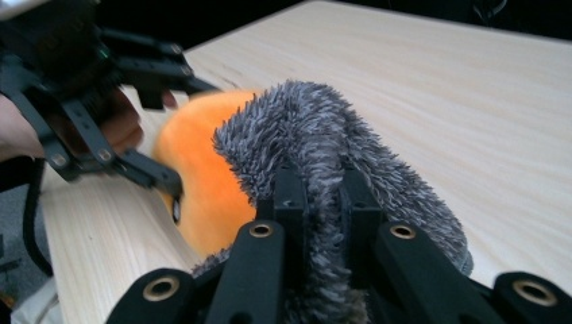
Query: Give an estimate of the distance between the surface at (x=42, y=185) and the surface at (x=70, y=107). (Unit: centimetres) Format: JSON
Result: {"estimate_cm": 20.1}
Query: Any idea how far the surface at (x=134, y=50) is from the surface at (x=99, y=296) (centimetres)? Format: JSON
Result: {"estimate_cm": 18.0}
Query: In this picture, how far from the camera is the surface at (x=201, y=162) (centimetres)? Format: JSON
Result: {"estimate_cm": 16.0}
Query: Is it more than 16 cm from the camera to the surface at (x=99, y=296)? Format: JSON
Result: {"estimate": true}
Query: How far away does the surface at (x=422, y=147) sit from the point where this was shot (centimetres)? Format: JSON
Result: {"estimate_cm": 27.4}
Query: Estimate the depth separation of the surface at (x=134, y=50) relative to the surface at (x=70, y=107). (Unit: centimetres) Format: JSON
Result: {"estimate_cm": 3.6}
Query: Guess how far the surface at (x=157, y=253) is from the lens. (Unit: centimetres) Format: JSON
Result: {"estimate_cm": 23.2}
Query: What's the distance to the surface at (x=42, y=185) from the camera position (centimetres)? Format: JSON
Result: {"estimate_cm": 31.4}
